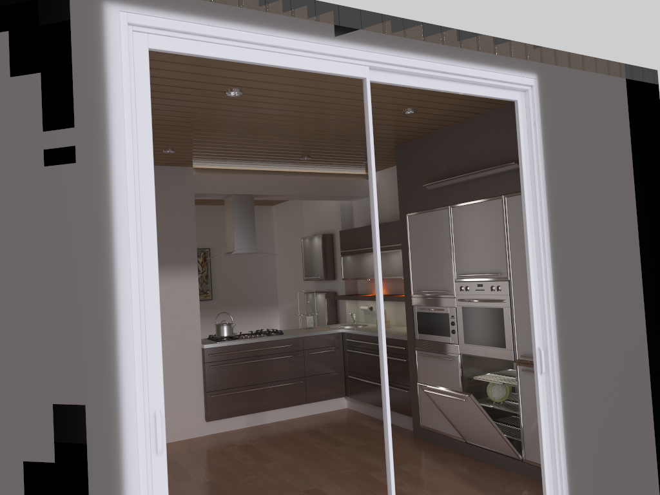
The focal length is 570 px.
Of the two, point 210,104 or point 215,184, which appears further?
point 215,184

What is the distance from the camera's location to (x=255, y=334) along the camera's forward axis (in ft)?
20.7

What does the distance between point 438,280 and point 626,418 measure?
1832 millimetres

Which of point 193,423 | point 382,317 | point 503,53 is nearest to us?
point 382,317

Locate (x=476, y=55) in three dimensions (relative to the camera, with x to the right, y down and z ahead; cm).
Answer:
(79, -104, 309)

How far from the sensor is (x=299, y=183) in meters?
6.39

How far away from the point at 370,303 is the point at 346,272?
50cm

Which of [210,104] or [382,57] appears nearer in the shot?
[382,57]

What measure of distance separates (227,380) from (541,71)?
13.4ft

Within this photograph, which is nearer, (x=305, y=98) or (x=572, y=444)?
(x=572, y=444)

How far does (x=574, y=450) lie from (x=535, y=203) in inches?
56.0

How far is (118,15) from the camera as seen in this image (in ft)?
7.18

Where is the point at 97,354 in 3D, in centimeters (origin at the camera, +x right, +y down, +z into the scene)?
(-84, 39, 207)

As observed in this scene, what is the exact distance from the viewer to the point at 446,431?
4881 mm

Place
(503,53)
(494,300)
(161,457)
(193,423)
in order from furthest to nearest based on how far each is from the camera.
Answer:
(193,423) > (494,300) > (503,53) > (161,457)

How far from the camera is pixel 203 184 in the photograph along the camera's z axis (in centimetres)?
586

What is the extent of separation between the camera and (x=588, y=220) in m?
3.45

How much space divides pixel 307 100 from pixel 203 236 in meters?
5.41

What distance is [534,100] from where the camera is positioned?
3.29 metres

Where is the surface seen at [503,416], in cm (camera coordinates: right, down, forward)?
(148, 144, 487)

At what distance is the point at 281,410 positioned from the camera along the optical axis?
6.10m

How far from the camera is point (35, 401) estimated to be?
197 cm

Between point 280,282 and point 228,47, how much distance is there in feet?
23.0
